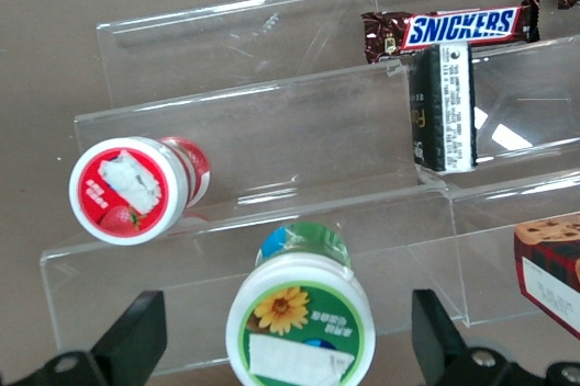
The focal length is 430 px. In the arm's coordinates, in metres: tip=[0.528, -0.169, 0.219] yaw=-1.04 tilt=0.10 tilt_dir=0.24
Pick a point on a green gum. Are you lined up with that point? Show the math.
Green gum: at (300, 329)
Spot straight below the gripper: (290, 294)
Offset right in the image ≈ 0.003 m
Offset up in the image ≈ -0.011 m
Image right, in the arm's axes = (cos(yaw), sin(yaw)) = (cos(-1.04), sin(-1.04)) = (0.506, -0.862)
Image up, in the arm's axes = (-sin(yaw), cos(yaw)) = (0.862, 0.506)
Move = offset right × image right + offset up × image up = 0.003 × (0.506, -0.862) + (-0.011) × (0.862, 0.506) = (-0.008, -0.008) m
Target = tip + move = (0.528, -0.169) + (-0.008, -0.008) = (0.520, -0.177) m
Distance to move = √((-0.008)² + (-0.008)²) = 0.011 m
Lined up (within 0.02 m)? 0.011 < 0.02, so yes
